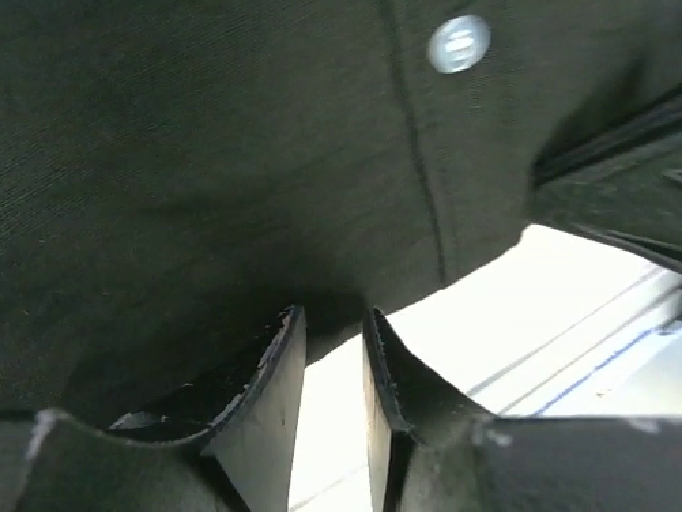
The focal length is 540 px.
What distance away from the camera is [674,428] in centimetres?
3.2

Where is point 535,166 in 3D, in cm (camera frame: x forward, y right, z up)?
(16.4, 6.0, 2.8)

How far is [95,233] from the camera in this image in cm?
10.9

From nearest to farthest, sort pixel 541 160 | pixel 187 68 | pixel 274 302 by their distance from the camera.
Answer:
1. pixel 187 68
2. pixel 274 302
3. pixel 541 160

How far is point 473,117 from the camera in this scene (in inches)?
5.72

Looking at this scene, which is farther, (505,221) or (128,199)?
(505,221)

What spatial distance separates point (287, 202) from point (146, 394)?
0.199ft

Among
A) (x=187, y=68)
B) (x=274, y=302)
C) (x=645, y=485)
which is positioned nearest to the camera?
(x=645, y=485)

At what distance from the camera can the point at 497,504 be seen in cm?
3.0

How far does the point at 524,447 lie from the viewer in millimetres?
32

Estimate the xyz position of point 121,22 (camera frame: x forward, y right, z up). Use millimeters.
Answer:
(92, -38, 40)

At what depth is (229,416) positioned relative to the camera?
75 mm

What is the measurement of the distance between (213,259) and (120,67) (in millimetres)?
47

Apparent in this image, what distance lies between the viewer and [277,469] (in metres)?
0.099

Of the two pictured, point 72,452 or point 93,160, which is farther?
point 93,160

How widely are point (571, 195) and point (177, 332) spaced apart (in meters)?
0.112

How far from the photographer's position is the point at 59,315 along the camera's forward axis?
0.113m

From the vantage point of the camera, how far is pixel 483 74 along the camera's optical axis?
0.139 meters

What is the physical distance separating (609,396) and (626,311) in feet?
0.230

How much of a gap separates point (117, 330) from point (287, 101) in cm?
6.4

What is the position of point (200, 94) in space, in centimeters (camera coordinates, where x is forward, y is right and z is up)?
(10.5, -2.7, 3.2)
